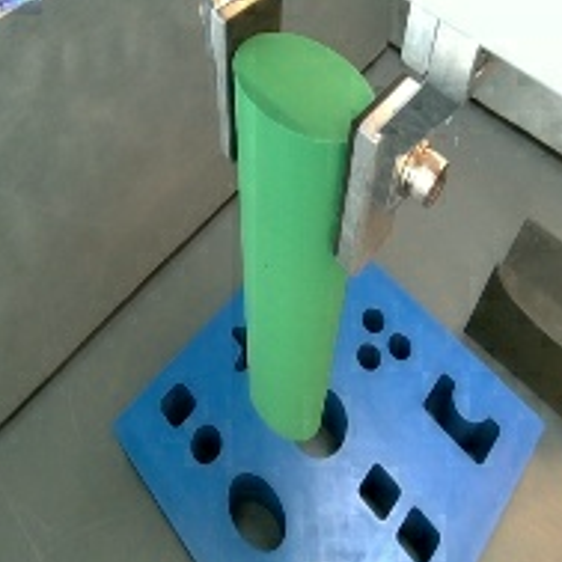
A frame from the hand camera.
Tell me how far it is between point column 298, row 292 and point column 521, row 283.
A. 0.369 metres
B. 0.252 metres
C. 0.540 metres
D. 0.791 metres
A. 0.369 metres
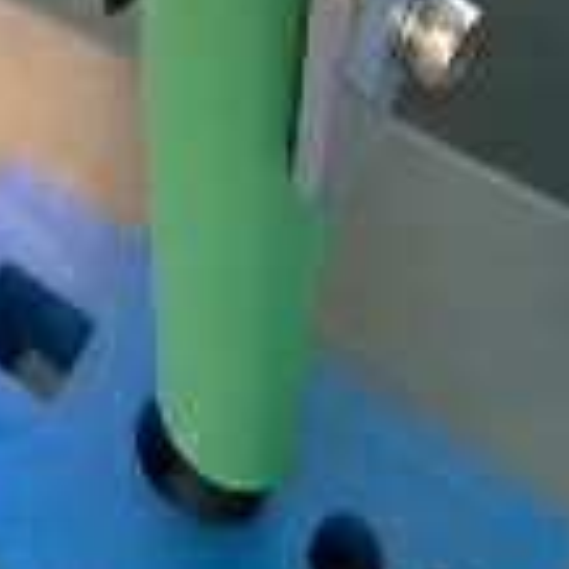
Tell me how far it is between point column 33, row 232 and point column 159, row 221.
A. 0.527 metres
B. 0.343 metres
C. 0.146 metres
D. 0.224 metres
C. 0.146 metres
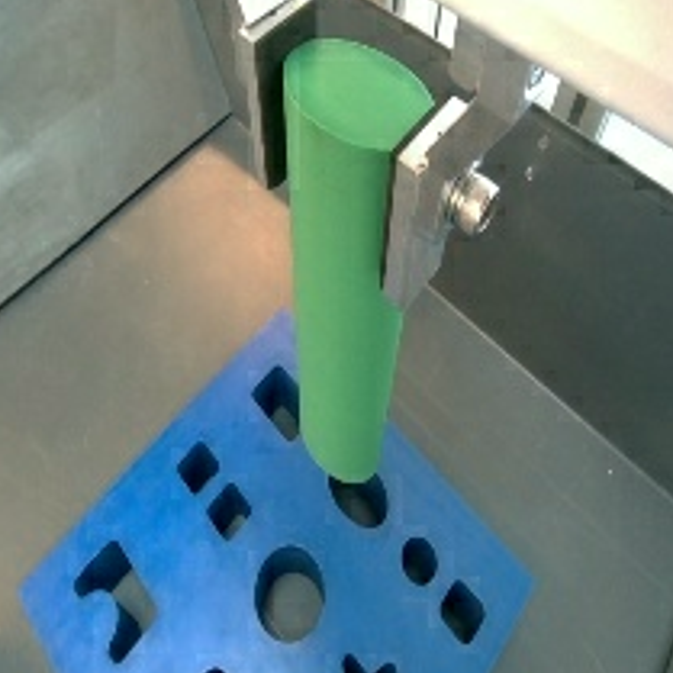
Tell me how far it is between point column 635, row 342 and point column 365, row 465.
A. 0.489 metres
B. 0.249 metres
B. 0.249 metres
